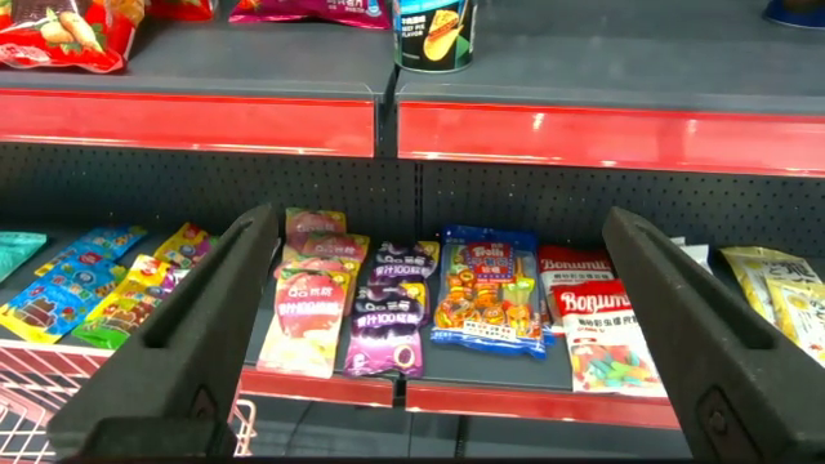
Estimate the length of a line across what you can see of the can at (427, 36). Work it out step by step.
Real size ≈ 6.1 cm
Opposite edges: (395, 36), (473, 36)
Size in the image = 473 - 395 = 78 px
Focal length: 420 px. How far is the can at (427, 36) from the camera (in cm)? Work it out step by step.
Distance from the camera = focal length * real size / size in the image = 420 * 6.1 / 78 = 32.8 cm
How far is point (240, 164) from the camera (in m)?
0.703
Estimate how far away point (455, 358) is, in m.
0.592
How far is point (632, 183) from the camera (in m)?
0.677
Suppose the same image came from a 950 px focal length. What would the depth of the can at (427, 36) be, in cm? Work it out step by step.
Distance from the camera = focal length * real size / size in the image = 950 * 6.1 / 78 = 74.3 cm
